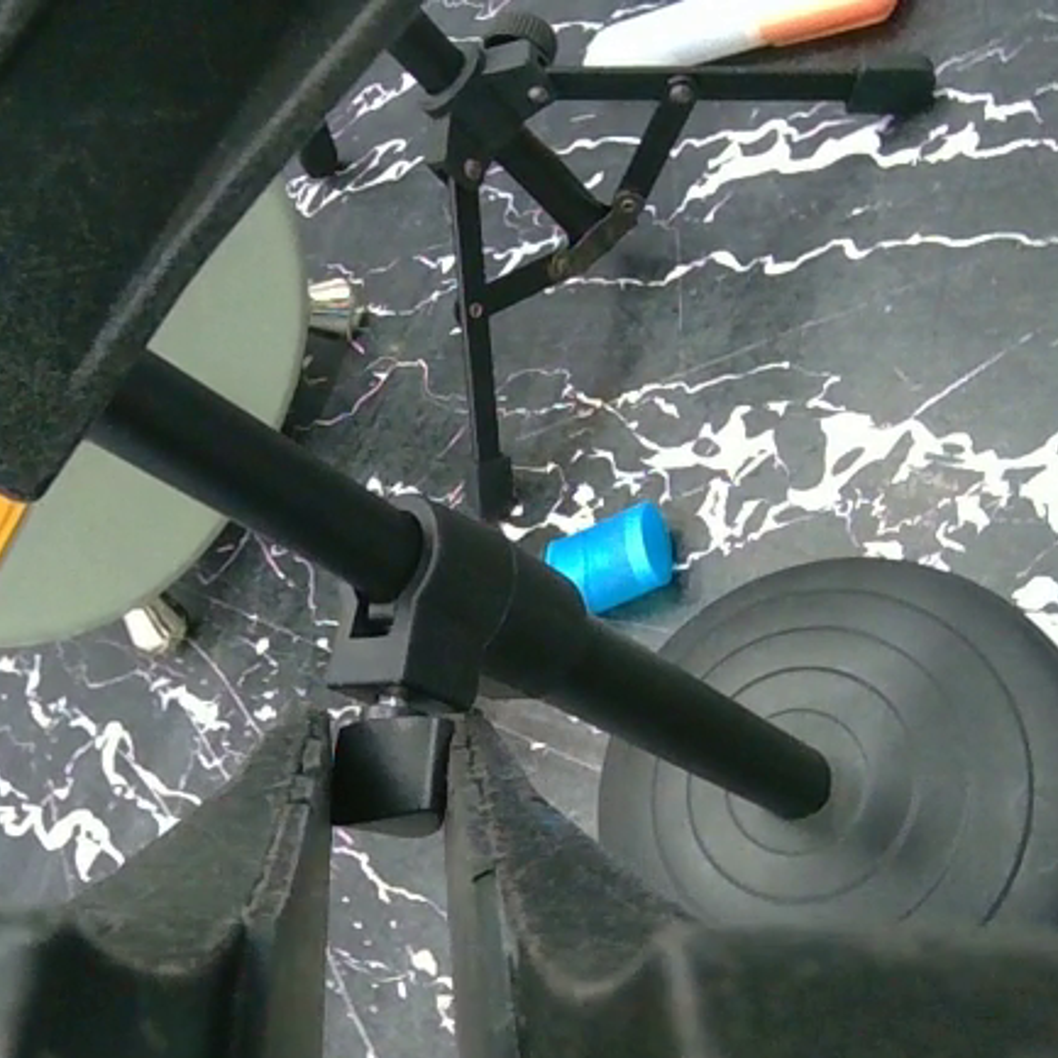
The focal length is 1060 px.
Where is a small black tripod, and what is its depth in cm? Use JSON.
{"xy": [489, 79], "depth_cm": 28.9}
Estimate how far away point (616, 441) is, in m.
0.324
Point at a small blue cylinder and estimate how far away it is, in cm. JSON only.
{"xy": [612, 555], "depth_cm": 28.8}
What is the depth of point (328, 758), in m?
0.121
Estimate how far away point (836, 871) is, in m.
0.218
